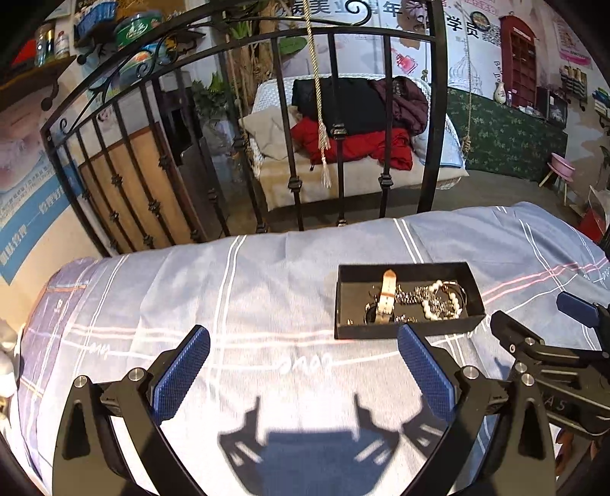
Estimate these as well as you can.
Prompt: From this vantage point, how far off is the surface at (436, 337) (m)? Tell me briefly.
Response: Roughly 0.257 meters from the viewpoint.

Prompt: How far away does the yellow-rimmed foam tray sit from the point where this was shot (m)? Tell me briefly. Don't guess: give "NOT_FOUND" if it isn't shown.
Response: NOT_FOUND

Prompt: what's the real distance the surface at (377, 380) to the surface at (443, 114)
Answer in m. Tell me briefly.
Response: Around 0.530 meters.

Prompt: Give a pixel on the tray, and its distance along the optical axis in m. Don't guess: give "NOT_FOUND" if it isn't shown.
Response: (368, 331), 0.259 meters

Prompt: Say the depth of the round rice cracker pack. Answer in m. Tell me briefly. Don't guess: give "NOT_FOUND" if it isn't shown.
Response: NOT_FOUND

